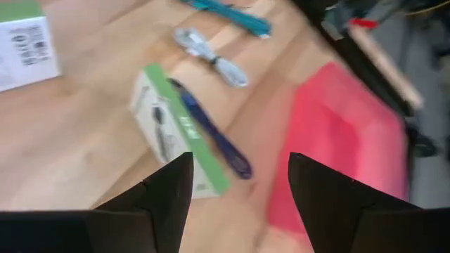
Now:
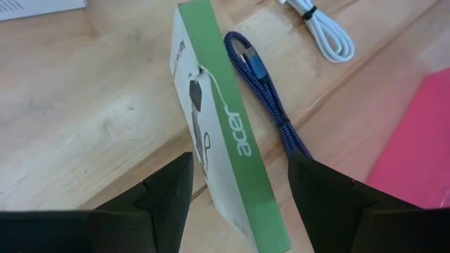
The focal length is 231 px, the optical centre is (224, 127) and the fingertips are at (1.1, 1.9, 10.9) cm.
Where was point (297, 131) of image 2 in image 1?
[227, 135]
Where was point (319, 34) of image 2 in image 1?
[223, 72]
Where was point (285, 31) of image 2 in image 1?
[201, 73]
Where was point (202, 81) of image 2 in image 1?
[163, 106]
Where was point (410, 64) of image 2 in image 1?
[284, 81]
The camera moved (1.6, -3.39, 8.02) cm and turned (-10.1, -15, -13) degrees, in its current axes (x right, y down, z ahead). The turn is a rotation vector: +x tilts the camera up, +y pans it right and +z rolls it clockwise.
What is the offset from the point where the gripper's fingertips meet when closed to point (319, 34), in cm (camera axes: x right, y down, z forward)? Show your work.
In image 1: (223, 72)
Lens distortion: small
With the camera's turn undone = (223, 72) rotated by (10.1, 15, 13) degrees = (305, 32)
Shift in x = 305 - 319 = -14 px
Pixels from centre = 305 - 224 = 81 px
Depth = (focal length * move right - pixels from centre * move ahead) / shift = (231 * 1.6 - 81 * 8.02) / (-14) = (369.6 - 649.62) / (-14) = -280.02 / (-14) = 20.0 cm
Right of the camera = (x - centre x) * depth / focal length = (319 - 224) * 20.0 / 231 = 8.2 cm
Down from the camera = (y - centre y) * depth / focal length = (34 - 127) * 20.0 / 231 = -8.1 cm
Offset = (right, down, depth) - fingertips = (8.2, -8.1, 20.0) - (1.1, 1.9, 10.9) = (7.1, -10.0, 9.1) cm
Is that point where the fingertips would close? no
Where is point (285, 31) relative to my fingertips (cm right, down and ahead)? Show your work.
In image 1: (201, 73)
Lens distortion: small
With the camera's turn undone = (201, 73) rotated by (10.1, 15, 13) degrees = (281, 30)
Shift in x = 281 - 285 = -4 px, too small to triangulate
Estimated depth: about 20.3 cm
Right of the camera: about 5.5 cm
Down from the camera: about -8.5 cm
Offset = (right, down, depth) - fingertips = (5.5, -8.5, 20.3) - (1.1, 1.9, 10.9) = (4.4, -10.4, 9.4) cm
Is that point where the fingertips would close? no
